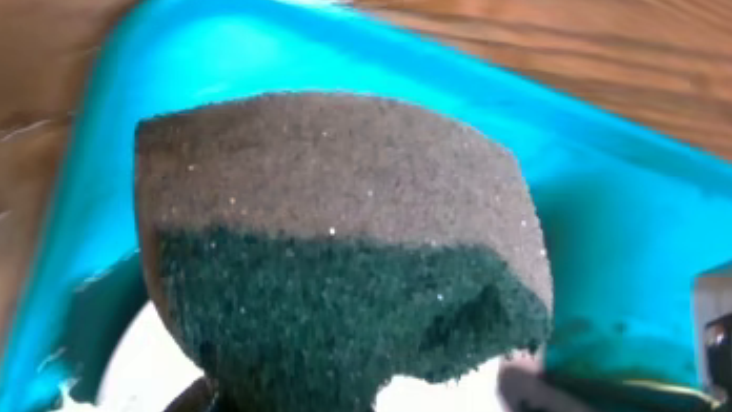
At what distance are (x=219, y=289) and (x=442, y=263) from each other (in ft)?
0.080

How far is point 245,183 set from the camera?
74 millimetres

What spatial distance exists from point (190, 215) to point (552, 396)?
0.848 feet

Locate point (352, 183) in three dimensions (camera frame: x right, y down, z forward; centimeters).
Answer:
(-0.2, -0.3, 7.6)

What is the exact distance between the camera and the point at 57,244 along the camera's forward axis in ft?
0.806

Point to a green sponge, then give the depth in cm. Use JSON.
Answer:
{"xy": [329, 257], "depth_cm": 7.2}

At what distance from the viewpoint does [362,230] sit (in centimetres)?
7.4

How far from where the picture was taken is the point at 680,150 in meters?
0.331

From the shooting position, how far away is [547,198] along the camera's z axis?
326 mm

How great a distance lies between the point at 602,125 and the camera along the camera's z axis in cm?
31.3

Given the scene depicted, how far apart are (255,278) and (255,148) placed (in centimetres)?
1.5

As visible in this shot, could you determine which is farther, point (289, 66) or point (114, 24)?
point (289, 66)

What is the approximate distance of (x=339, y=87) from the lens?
0.271 meters

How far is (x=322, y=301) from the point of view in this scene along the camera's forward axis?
0.237 ft

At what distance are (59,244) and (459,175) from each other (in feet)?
0.674

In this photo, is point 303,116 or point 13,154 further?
point 13,154

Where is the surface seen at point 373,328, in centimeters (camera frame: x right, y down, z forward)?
(0.1, 1.3, 7.4)
